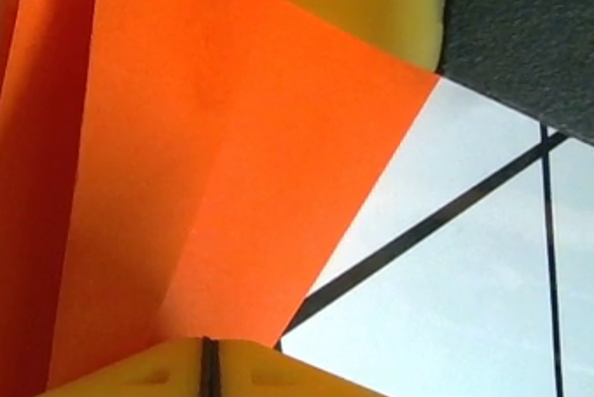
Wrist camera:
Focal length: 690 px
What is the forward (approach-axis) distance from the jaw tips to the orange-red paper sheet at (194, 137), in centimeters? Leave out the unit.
1.8

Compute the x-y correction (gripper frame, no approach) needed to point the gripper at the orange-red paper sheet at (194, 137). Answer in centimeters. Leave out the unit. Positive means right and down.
-0.2, -2.6

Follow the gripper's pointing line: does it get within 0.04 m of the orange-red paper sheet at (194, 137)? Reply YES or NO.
YES.

